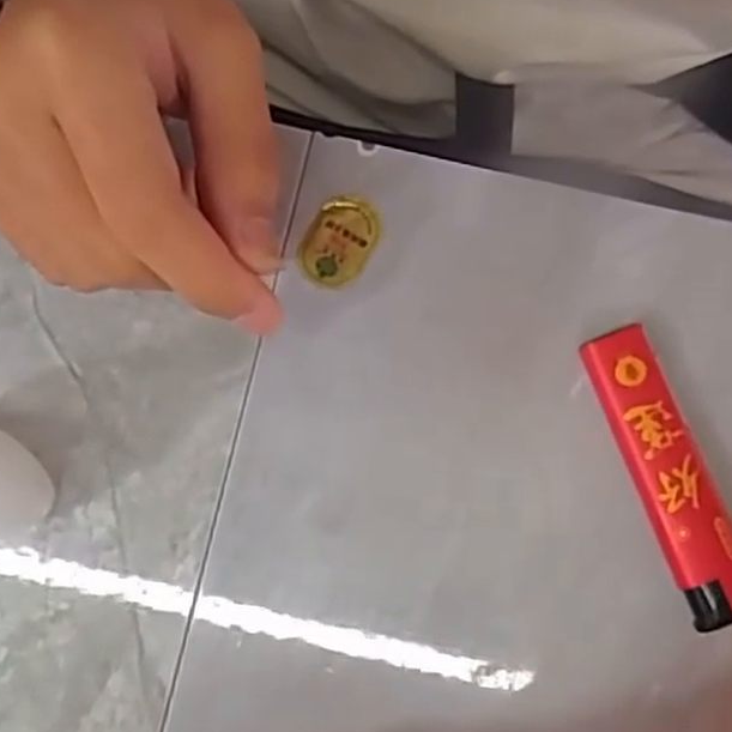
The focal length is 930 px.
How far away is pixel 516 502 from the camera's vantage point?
0.25m

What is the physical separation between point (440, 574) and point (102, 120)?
0.14 m

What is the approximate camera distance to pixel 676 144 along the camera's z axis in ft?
1.31

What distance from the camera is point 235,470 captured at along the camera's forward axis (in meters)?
0.25

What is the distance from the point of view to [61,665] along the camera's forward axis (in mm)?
242

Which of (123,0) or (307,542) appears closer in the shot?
(123,0)

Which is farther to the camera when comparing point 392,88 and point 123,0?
point 392,88

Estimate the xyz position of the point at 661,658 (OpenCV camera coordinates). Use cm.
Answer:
(7.6, 7.5, 24.2)

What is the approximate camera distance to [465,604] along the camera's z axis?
244 mm

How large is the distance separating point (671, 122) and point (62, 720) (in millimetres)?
327

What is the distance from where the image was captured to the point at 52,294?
25.3cm

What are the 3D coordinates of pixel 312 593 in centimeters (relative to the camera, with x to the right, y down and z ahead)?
(-1.4, 5.8, 24.5)

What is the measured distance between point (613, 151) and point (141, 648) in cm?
27.5

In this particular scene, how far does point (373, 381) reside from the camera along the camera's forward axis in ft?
0.84

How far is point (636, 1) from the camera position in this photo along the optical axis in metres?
0.30

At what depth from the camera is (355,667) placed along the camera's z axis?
0.24 meters

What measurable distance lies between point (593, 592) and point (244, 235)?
128 millimetres

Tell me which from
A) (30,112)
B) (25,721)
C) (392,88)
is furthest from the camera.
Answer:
(392,88)

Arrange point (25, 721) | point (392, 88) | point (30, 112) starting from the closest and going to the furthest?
point (30, 112) → point (25, 721) → point (392, 88)

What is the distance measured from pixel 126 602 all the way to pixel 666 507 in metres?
0.14

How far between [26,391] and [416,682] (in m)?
0.13

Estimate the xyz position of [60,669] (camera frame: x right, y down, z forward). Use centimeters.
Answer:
(-7.7, 7.6, 24.1)
